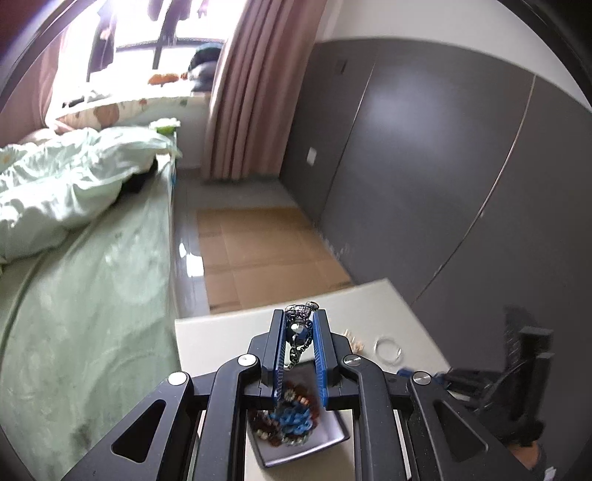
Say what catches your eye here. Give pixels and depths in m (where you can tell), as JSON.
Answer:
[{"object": "black jewelry box", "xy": [335, 442], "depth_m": 0.182}, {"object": "dark silver chain necklace", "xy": [298, 329]}]

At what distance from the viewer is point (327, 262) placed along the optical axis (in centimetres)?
115.1

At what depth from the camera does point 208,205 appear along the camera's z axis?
1.269 metres

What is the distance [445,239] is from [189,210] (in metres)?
1.249

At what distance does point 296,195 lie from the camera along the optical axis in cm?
149.7

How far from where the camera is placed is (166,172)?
64.2 cm

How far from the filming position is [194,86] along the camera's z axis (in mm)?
1060

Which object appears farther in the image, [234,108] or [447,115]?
[234,108]

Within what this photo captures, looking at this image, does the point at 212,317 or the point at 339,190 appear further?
the point at 339,190

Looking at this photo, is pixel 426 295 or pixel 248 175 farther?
pixel 248 175

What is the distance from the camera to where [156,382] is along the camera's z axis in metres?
0.218

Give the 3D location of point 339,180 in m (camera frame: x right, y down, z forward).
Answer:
(0.214, -0.390, 1.091)

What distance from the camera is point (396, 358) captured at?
13.18 inches

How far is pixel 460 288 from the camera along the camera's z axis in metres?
0.596

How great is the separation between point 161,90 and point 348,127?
1366 mm

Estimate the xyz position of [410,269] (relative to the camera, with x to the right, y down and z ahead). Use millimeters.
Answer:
(422, 44, 782)

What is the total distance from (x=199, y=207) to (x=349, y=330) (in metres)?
1.176

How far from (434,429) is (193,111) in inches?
63.75
